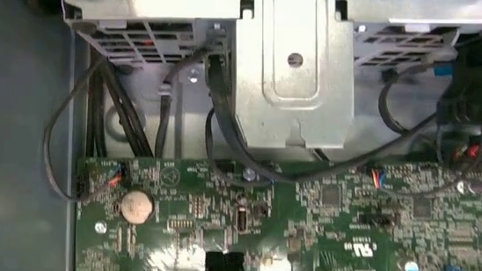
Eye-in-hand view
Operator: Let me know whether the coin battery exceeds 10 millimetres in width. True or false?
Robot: True
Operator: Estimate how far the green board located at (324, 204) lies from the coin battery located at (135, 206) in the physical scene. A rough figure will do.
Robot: 118 millimetres
